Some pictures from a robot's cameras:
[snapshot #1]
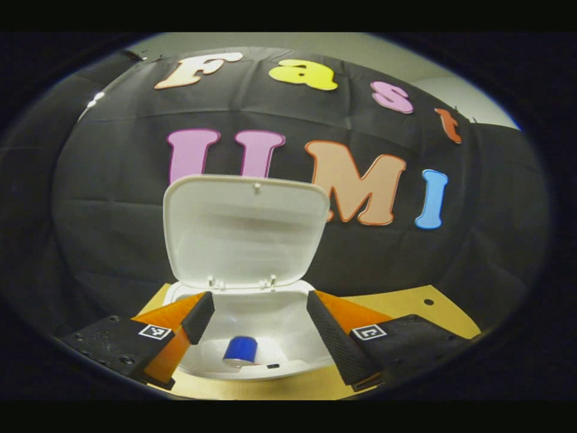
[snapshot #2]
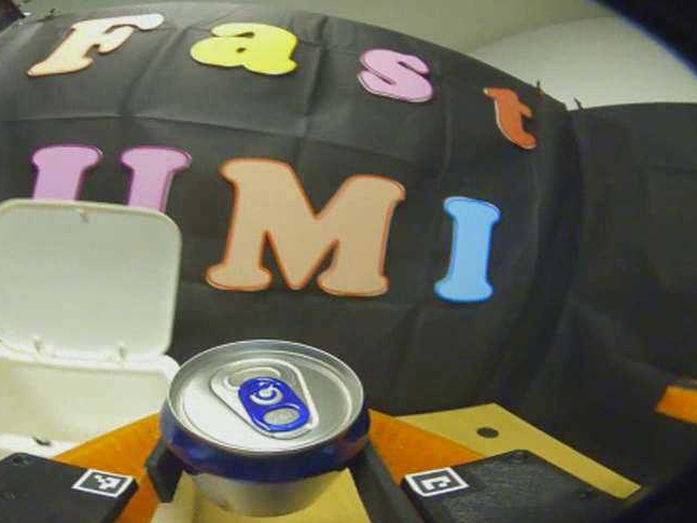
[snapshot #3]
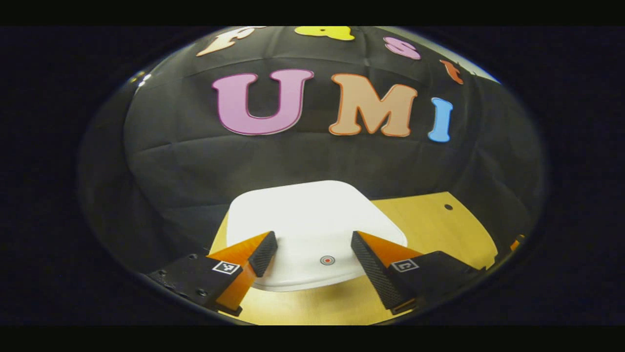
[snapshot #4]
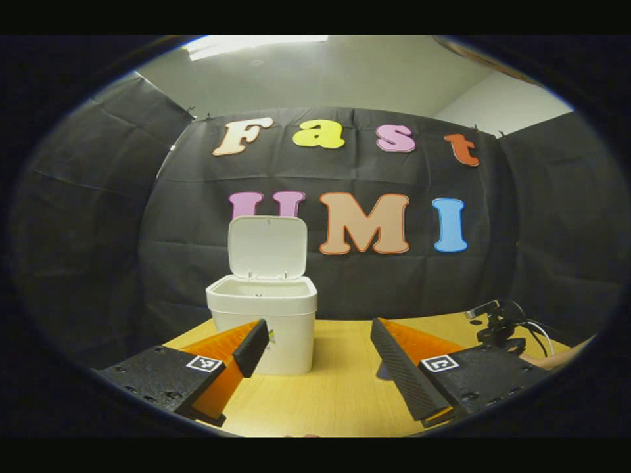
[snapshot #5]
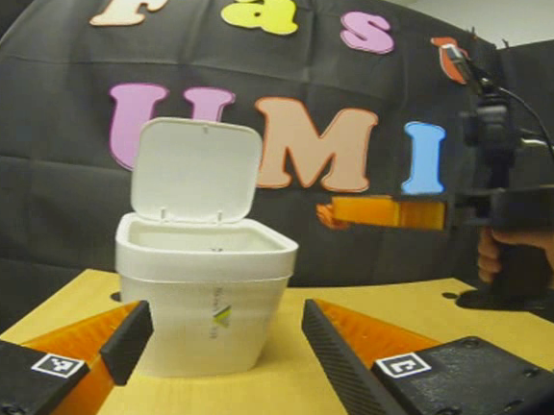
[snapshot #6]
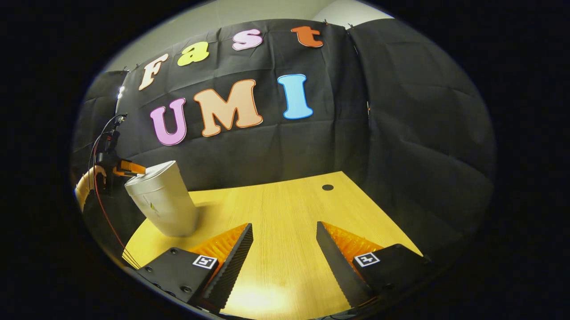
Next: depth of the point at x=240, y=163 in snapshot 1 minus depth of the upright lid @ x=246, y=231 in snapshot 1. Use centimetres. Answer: around 25.2 centimetres
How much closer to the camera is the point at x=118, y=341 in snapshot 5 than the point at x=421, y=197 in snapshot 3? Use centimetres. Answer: 55.8 centimetres
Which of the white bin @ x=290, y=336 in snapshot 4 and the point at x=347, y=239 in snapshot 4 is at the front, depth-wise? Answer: the white bin @ x=290, y=336 in snapshot 4
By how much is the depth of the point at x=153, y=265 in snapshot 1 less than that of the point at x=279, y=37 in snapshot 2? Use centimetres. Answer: 11.4 centimetres
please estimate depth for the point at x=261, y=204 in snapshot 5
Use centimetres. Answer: around 79.4 centimetres
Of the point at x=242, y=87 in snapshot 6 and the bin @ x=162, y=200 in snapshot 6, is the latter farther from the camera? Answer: no
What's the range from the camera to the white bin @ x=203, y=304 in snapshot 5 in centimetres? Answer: around 32.6 centimetres
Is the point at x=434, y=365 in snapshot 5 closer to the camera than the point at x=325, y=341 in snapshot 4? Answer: yes
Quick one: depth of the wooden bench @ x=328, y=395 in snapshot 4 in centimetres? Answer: around 30.6 centimetres
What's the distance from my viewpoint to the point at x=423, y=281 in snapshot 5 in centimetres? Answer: around 93.8 centimetres
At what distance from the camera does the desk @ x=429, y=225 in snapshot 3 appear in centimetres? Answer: around 47.3 centimetres
